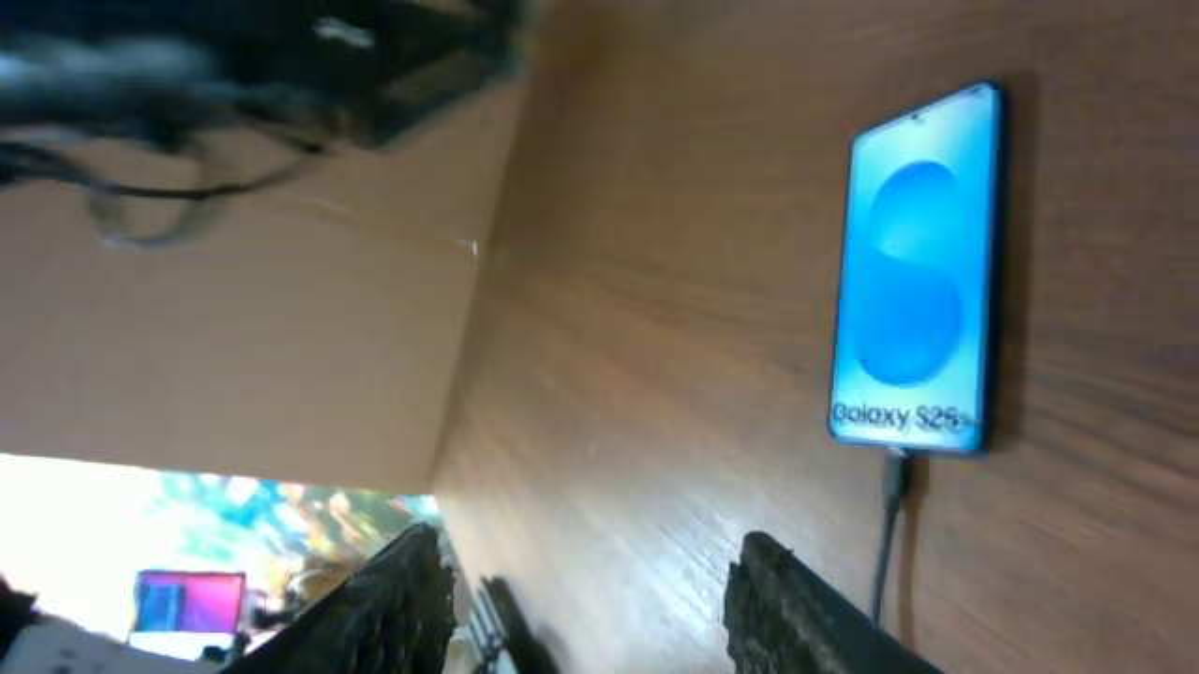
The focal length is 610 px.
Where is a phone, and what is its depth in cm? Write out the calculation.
Pixel: (922, 208)
Edges: (906, 448), (931, 103)
Size in the image = √((931 − 906)² + (448 − 103)²) = 346 px
Actual size ≈ 15.8 cm
Depth = focal length × actual size / size in the image = 610 × 15.8 / 346 = 27.9 cm
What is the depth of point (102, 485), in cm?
202.4
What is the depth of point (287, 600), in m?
2.088
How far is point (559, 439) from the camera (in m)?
0.572
